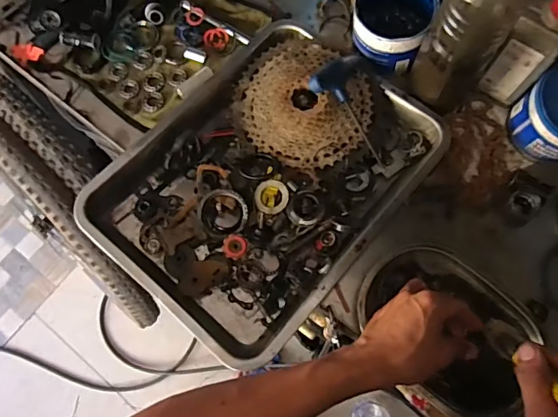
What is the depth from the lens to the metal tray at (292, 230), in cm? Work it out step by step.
Edges: (386, 82), (170, 312)
True size across the view ≈ 39.0 cm
Size in the image = sqrt((386 - 170)^2 + (312 - 82)^2) = 316 px
Focal length ≈ 480 px
Distance = focal length * true size / size in the image = 480 * 39.0 / 316 = 59.2 cm
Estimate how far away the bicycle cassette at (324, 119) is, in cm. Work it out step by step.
Edges: (232, 104), (373, 104)
True size across the view ≈ 18.3 cm
Size in the image = 373 - 232 = 141 px
Distance = focal length * true size / size in the image = 480 * 18.3 / 141 = 62.3 cm
